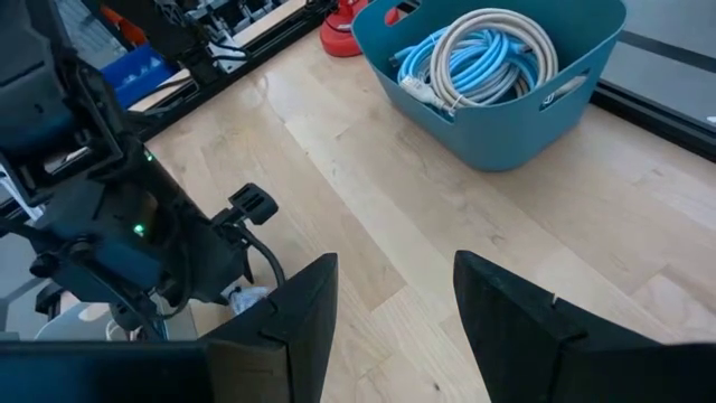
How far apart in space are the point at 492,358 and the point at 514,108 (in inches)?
10.84

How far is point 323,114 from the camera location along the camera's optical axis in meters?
0.569

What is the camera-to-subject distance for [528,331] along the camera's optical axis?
0.067m

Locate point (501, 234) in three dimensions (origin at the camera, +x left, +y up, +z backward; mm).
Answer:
(-144, -31, -368)

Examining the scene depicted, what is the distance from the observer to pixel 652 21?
1568 mm

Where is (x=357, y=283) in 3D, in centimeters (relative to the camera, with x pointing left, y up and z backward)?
(0.3, -8.6, -38.9)

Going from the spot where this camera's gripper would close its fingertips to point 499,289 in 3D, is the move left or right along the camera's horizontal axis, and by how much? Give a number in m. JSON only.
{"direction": "right", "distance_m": 0.019}

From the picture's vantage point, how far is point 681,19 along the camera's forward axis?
4.993 feet

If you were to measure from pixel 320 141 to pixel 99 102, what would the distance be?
31.1cm

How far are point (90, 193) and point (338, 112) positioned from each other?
0.378m

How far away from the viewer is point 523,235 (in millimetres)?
360

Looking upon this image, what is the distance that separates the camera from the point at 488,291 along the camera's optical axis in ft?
0.268

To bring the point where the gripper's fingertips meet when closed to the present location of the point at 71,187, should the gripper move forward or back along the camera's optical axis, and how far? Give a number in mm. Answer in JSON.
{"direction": "forward", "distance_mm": 132}

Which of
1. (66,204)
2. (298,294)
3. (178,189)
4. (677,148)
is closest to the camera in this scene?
(298,294)

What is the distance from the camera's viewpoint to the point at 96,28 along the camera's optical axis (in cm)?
227.3

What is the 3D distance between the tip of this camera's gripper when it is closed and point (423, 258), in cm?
28.0

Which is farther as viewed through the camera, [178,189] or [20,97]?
[178,189]

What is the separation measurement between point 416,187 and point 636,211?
0.217 metres

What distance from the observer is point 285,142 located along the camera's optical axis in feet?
1.837

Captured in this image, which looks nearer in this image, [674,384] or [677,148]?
[674,384]

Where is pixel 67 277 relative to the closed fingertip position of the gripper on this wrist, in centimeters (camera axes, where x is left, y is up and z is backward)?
(20.2, -2.9, -12.5)

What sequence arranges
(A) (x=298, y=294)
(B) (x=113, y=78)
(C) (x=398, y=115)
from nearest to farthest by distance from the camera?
(A) (x=298, y=294)
(C) (x=398, y=115)
(B) (x=113, y=78)

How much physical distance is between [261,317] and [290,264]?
376 millimetres

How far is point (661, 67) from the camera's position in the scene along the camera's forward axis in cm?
141.4

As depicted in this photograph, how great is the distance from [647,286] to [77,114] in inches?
17.98

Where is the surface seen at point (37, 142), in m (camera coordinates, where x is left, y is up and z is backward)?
(0.219, 0.042, -0.243)

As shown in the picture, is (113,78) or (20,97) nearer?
(20,97)
